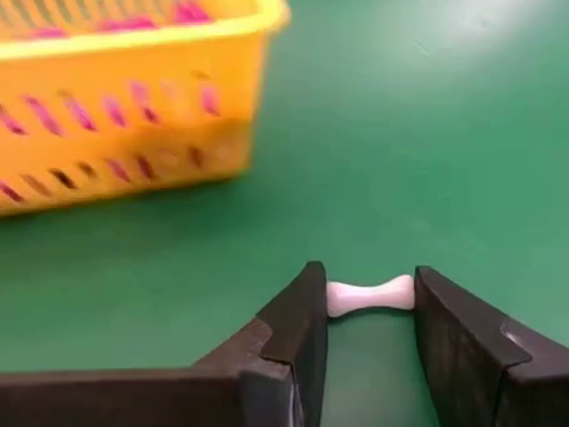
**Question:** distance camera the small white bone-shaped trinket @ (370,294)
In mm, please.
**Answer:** About 106mm

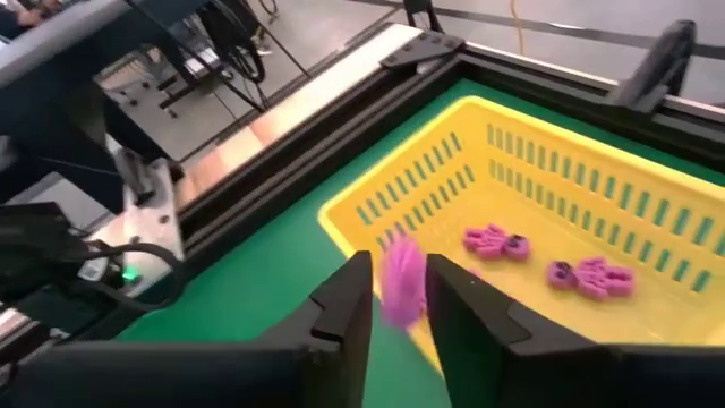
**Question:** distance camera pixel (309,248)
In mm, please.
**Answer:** About 262mm

